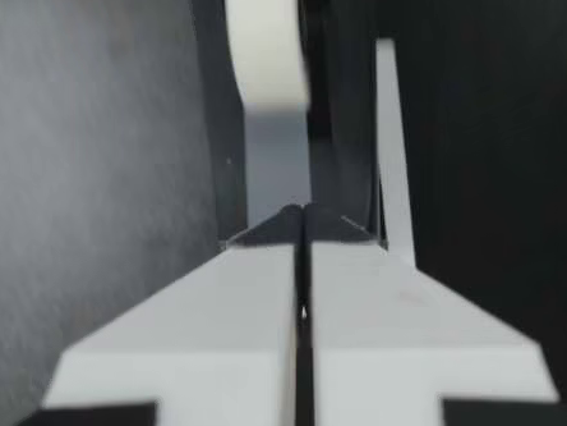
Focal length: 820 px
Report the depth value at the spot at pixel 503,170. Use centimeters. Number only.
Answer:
28.6
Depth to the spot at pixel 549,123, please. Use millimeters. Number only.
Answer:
285
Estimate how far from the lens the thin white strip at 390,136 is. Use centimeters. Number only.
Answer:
28.9
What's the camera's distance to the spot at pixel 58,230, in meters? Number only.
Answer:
0.306
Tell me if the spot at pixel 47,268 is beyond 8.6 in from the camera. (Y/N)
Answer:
Y
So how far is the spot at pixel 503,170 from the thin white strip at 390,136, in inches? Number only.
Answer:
1.6
